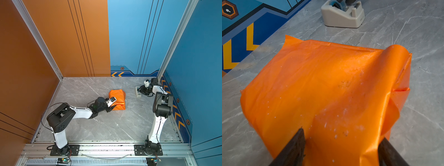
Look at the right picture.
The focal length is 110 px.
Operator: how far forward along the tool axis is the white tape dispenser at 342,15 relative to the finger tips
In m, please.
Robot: 0.261 m
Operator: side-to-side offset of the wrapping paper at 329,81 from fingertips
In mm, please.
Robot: left: 10 mm
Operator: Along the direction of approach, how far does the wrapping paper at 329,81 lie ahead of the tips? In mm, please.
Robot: 37 mm
